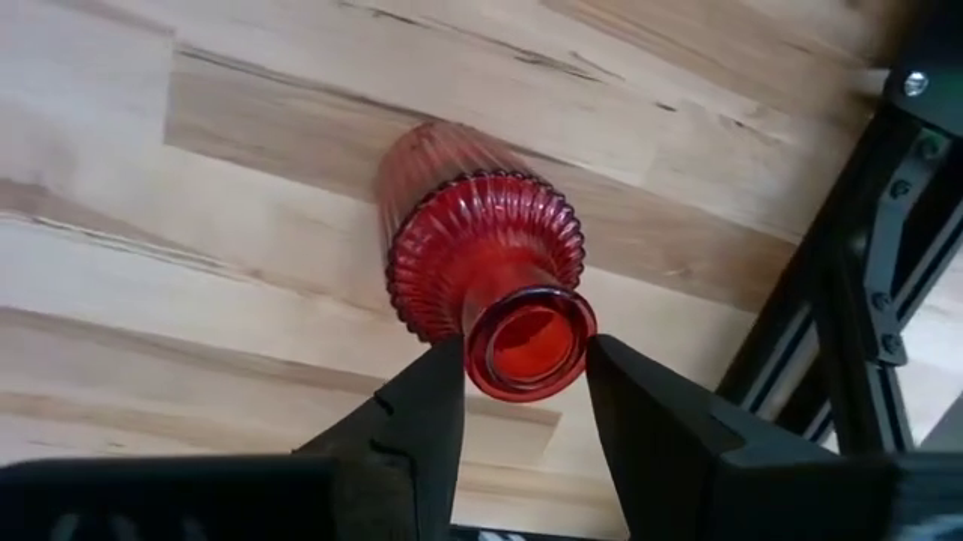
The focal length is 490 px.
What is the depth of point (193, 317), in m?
0.222
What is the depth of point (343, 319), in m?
0.236
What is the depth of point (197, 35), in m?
0.180
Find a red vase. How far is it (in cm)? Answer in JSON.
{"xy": [489, 301], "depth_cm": 11.2}
